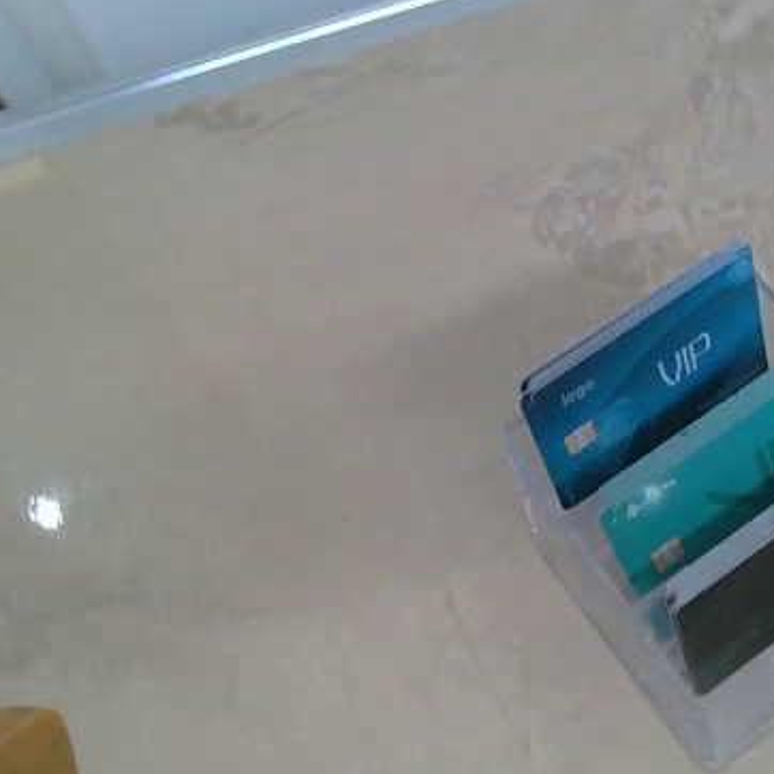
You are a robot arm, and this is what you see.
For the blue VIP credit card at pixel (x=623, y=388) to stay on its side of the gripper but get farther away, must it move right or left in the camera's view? right
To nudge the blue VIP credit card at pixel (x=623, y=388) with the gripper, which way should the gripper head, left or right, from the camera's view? right
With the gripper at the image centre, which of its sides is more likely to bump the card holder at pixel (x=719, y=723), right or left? right
